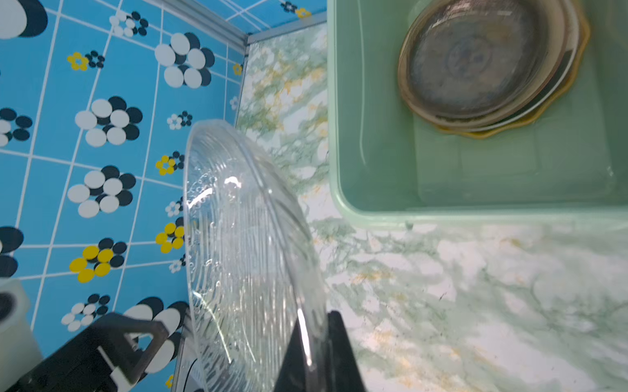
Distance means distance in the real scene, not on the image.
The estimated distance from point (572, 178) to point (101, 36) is eighty-one centimetres.
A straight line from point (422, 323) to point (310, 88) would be forty-four centimetres long.
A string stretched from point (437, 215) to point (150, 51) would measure seventy centimetres.
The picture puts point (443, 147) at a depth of thirty-nine centimetres.
